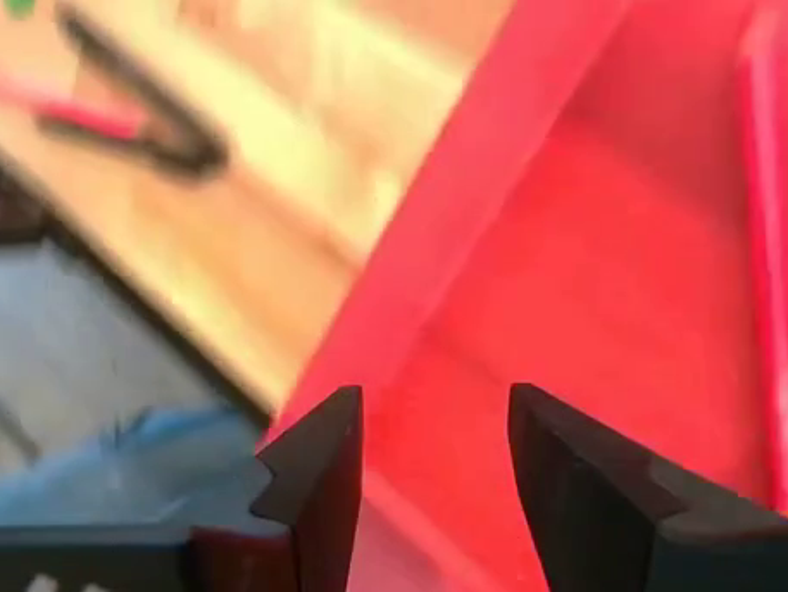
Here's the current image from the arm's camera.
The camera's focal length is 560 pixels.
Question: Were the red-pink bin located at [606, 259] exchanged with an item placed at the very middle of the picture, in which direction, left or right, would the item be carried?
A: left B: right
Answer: B

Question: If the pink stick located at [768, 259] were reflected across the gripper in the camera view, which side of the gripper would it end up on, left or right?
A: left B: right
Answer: A

